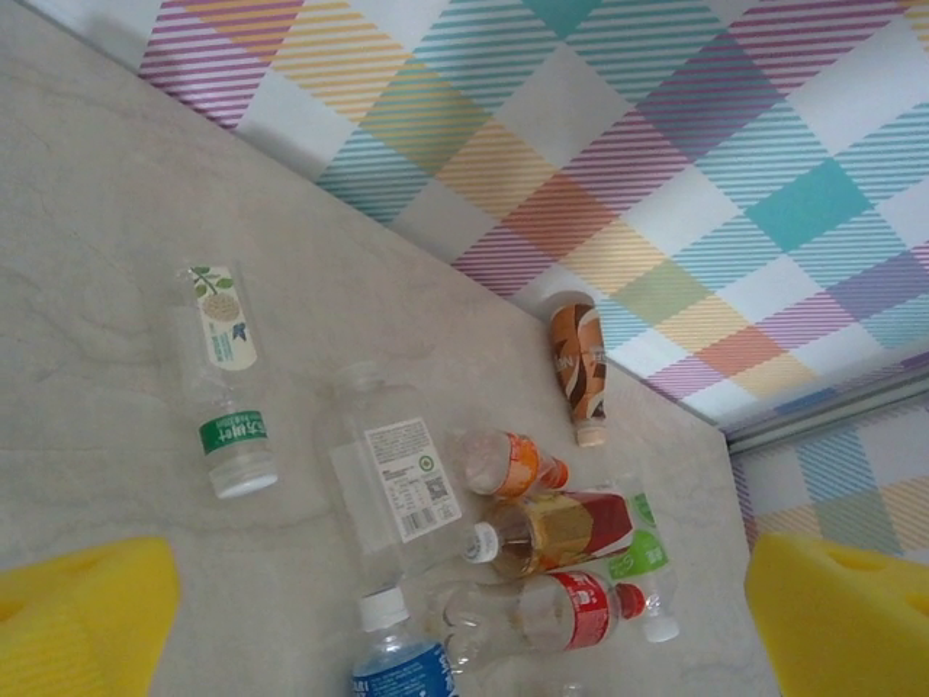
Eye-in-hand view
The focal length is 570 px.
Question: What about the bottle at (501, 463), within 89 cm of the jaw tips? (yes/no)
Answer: yes

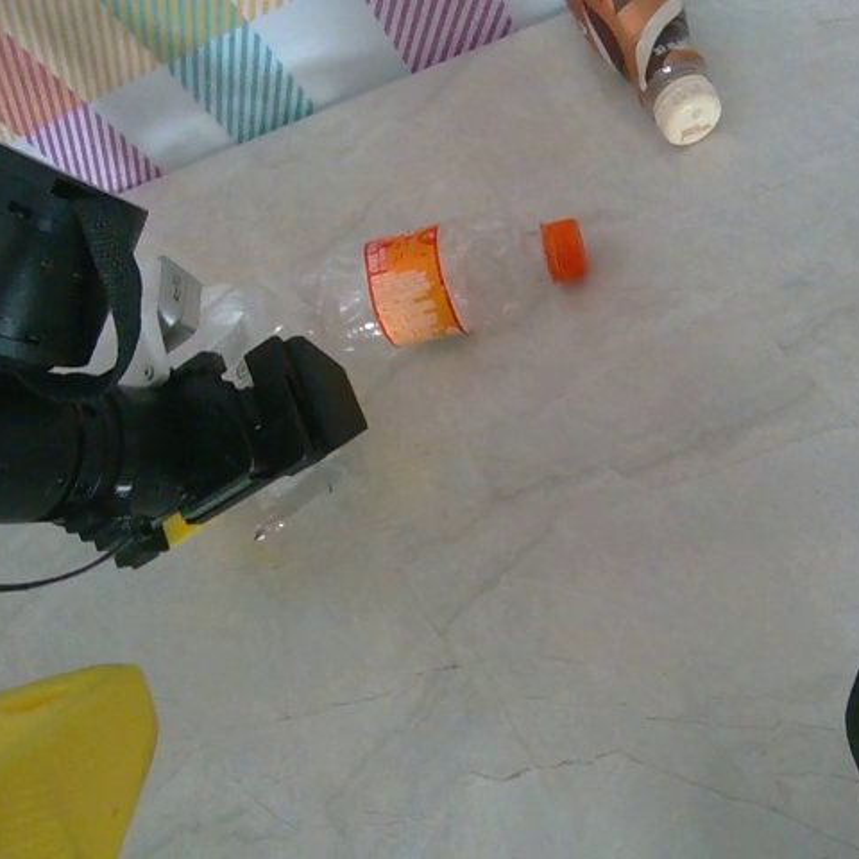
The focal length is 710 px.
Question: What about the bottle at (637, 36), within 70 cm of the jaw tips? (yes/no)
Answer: yes

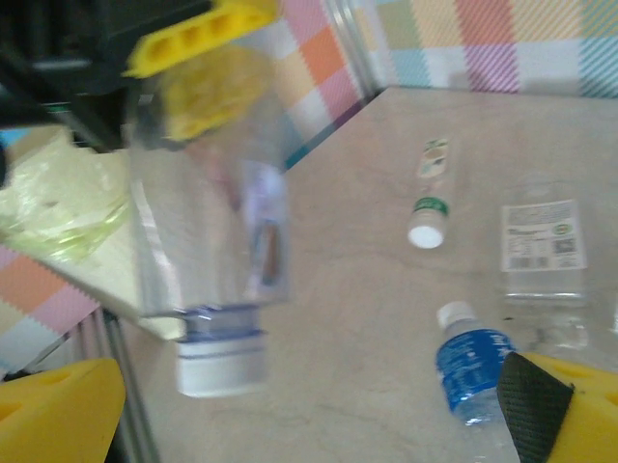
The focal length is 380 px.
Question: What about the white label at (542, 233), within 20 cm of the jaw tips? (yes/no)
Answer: no

